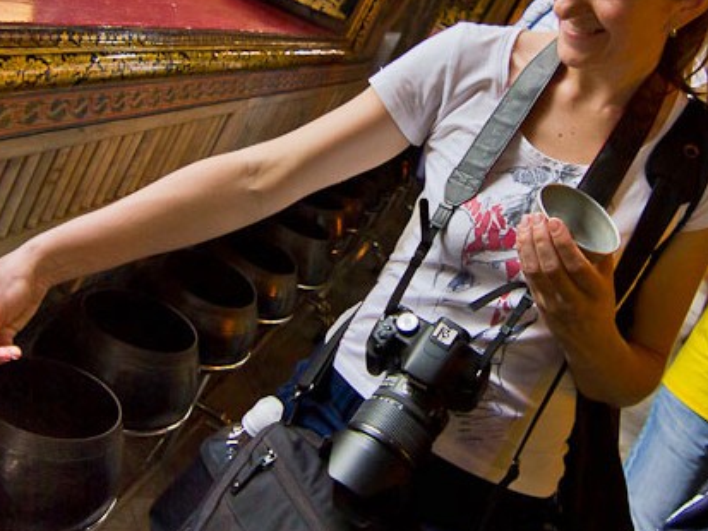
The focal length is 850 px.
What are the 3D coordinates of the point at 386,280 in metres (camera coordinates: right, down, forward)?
(0.05, 0.02, 1.36)

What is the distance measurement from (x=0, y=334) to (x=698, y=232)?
993 millimetres

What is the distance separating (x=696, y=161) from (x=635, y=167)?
93 mm

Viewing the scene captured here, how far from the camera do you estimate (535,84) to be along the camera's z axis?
1.25m

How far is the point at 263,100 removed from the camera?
8.69 ft

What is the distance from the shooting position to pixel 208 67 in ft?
6.52

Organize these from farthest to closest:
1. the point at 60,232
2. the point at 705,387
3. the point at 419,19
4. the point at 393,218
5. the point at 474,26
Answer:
the point at 393,218 > the point at 419,19 > the point at 705,387 > the point at 474,26 > the point at 60,232

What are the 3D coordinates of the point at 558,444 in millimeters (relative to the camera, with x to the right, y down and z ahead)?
(312, 270, 1348)

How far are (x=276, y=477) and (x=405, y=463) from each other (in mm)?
197

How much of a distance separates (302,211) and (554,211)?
1.98 meters

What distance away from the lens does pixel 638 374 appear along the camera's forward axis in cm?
126

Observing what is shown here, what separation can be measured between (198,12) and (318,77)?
37.8 inches

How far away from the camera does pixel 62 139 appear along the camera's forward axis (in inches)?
63.4

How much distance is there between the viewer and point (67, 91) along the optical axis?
1508 mm

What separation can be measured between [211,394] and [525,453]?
191 cm

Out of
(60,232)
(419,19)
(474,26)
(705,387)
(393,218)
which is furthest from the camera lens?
(393,218)

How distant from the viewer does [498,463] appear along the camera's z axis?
1291 millimetres

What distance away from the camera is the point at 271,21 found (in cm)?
279

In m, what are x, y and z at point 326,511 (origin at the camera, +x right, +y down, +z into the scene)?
(-0.04, 0.32, 1.17)

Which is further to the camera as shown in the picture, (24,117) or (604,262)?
(24,117)

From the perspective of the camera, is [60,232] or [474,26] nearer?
[60,232]

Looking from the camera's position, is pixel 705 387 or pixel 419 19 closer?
pixel 705 387

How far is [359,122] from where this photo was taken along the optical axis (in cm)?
128
